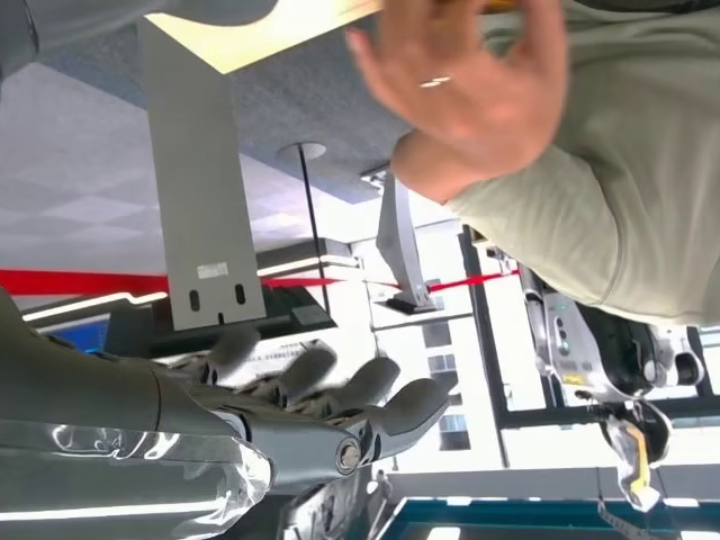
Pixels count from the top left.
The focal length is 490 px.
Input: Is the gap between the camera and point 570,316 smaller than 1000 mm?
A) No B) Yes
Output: A)
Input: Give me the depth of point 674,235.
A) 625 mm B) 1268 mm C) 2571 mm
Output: A)
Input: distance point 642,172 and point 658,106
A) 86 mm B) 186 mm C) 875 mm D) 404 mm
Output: A)
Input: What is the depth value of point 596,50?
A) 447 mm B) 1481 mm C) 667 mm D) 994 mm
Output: C)
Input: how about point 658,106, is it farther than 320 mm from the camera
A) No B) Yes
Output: B)
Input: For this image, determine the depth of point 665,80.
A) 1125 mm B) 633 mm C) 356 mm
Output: B)
